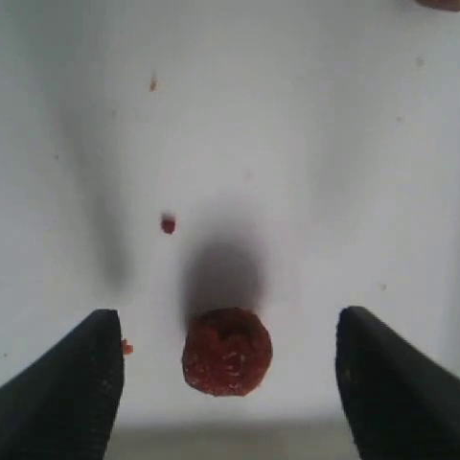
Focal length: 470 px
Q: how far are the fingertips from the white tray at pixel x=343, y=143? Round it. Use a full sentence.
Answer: The straight-line distance between the gripper tips and the white tray at pixel x=343, y=143 is 7 cm.
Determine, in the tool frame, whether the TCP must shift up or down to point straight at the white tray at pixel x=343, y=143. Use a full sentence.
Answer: In the gripper's frame, pointing straight at the white tray at pixel x=343, y=143 requires the gripper to move up.
